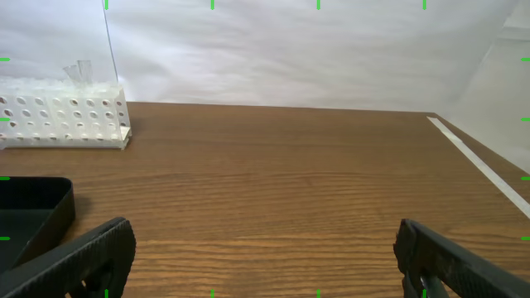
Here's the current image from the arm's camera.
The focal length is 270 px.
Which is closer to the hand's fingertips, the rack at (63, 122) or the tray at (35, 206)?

My pick is the tray.

